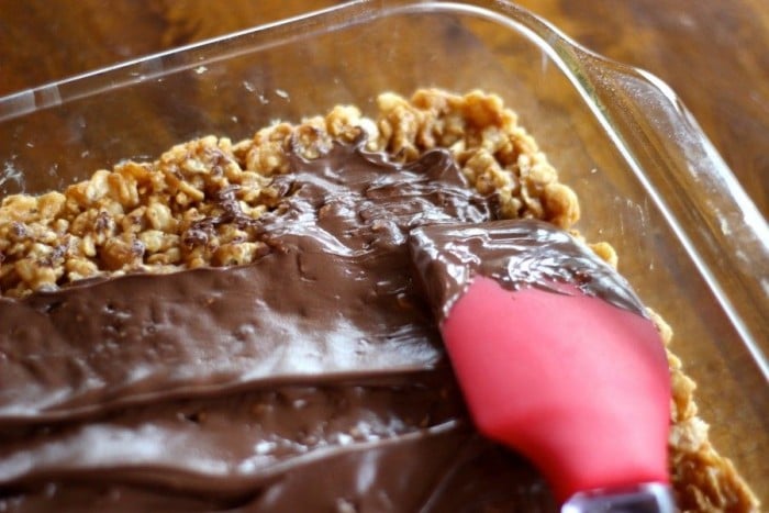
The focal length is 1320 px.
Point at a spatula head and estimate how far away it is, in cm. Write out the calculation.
Location: (550, 350)
Endpoints: (449, 225), (652, 480)
Size in pixels = sqrt((652 - 449)^2 + (480 - 225)^2) = 326 px
Physical size ≈ 7.5 cm
Depth = focal length * physical size / size in pixels = 1320 * 7.5 / 326 = 30.4 cm
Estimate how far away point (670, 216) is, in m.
0.342
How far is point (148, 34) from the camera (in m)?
0.400
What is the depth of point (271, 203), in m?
0.336
